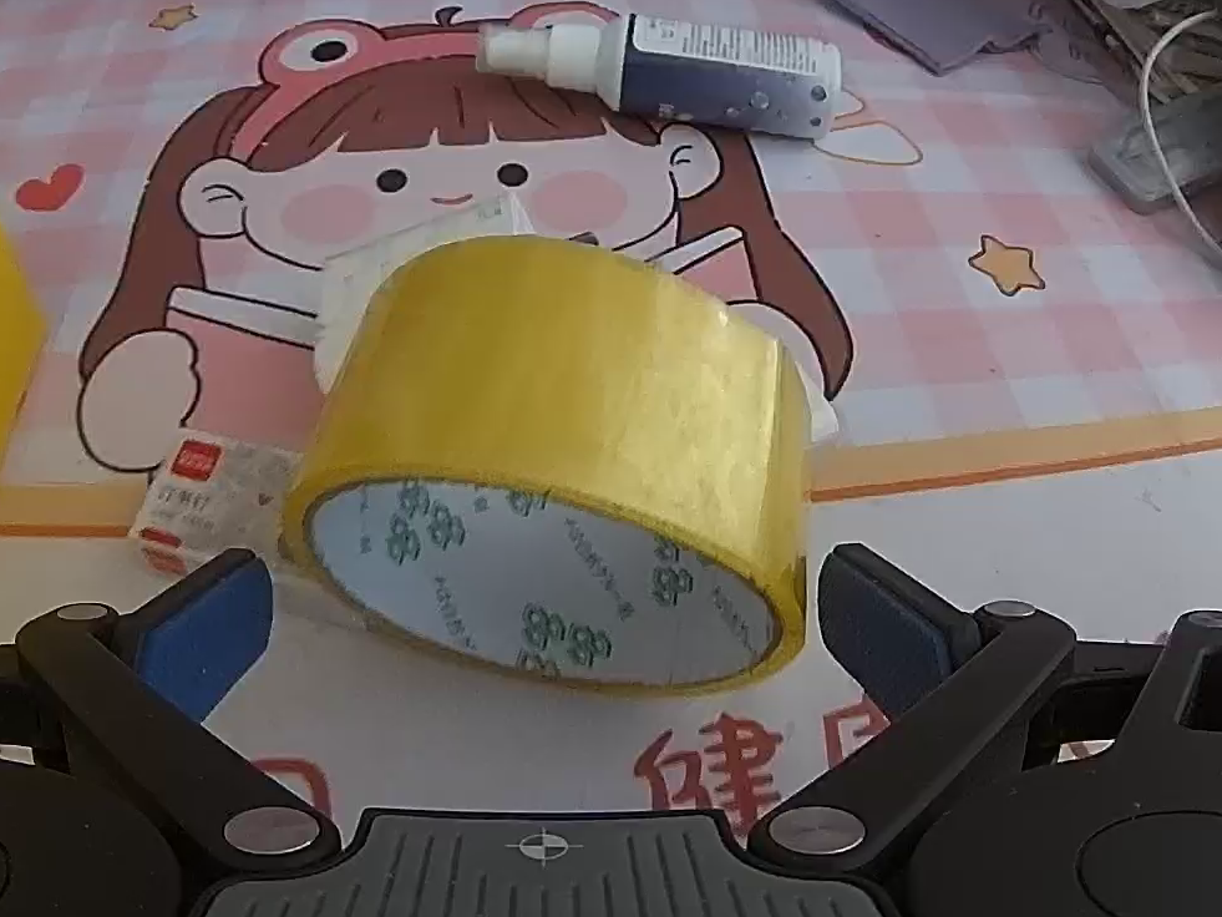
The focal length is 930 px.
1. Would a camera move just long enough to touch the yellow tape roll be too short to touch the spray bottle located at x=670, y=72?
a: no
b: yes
b
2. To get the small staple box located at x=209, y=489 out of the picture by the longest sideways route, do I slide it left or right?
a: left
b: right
b
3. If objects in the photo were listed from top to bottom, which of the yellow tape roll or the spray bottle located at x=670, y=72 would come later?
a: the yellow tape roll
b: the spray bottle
a
